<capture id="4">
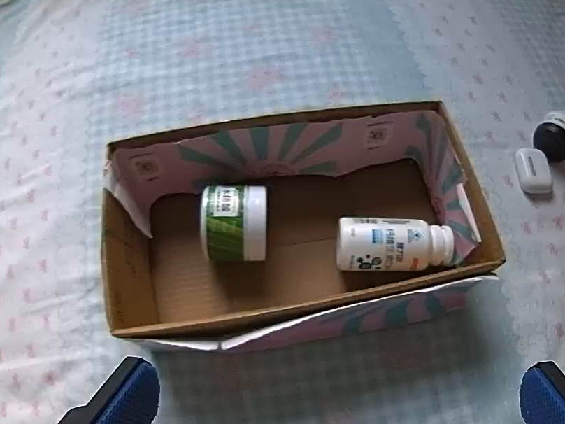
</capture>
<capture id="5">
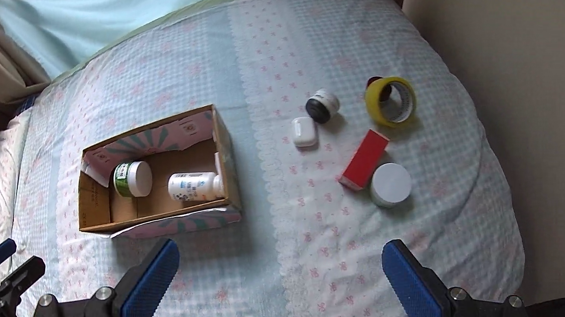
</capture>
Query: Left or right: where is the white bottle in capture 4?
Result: right
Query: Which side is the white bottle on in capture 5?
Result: left
